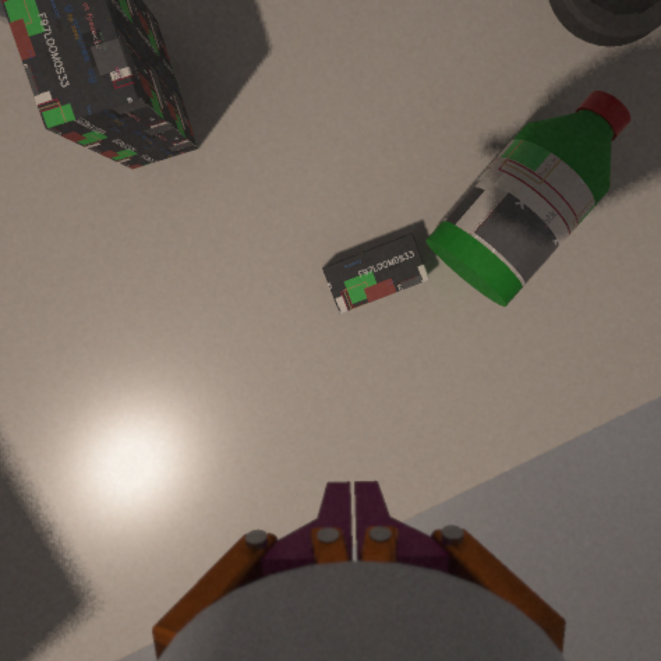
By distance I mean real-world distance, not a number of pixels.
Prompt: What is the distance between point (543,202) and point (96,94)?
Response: 24 centimetres.

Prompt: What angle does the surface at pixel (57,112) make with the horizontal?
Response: 0 deg.

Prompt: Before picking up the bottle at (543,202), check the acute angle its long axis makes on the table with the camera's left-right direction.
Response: 50 deg.

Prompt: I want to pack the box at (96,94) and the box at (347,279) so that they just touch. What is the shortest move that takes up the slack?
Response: 11 centimetres.

